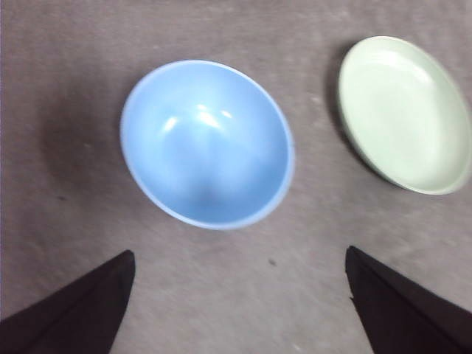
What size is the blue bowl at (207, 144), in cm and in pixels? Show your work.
Actual span ~ 13.9 cm
Edge pixels: (142, 79), (272, 209)
Apparent span = sqrt((272 - 142)**2 + (209 - 79)**2) = 184 px
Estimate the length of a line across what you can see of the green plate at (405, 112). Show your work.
Actual span ~ 19.7 cm
Edge pixels: (390, 37), (419, 192)
Apparent span = sqrt((419 - 390)**2 + (192 - 37)**2) = 158 px
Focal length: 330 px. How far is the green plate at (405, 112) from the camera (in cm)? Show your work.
Depth = focal length * actual span / apparent span = 330 * 19.7 / 158 = 41.1 cm
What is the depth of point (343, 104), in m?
0.364
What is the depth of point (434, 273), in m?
0.373
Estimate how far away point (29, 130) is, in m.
0.264
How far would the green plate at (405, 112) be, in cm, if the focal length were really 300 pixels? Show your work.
Depth = focal length * actual span / apparent span = 300 * 19.7 / 158 = 37.4 cm
